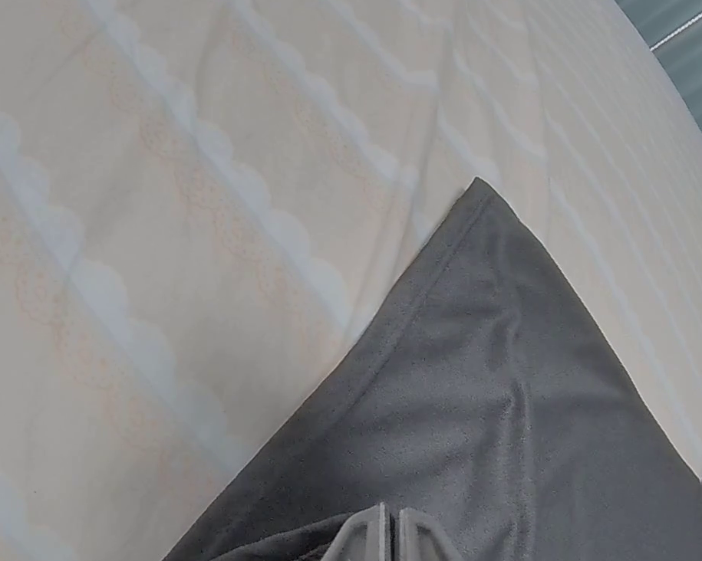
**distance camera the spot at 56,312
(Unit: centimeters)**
12.8

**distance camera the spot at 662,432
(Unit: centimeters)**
26.2

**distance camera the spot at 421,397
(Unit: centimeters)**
17.4

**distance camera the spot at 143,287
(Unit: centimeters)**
14.5

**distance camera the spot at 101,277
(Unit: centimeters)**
13.9

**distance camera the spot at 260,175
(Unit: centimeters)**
18.2

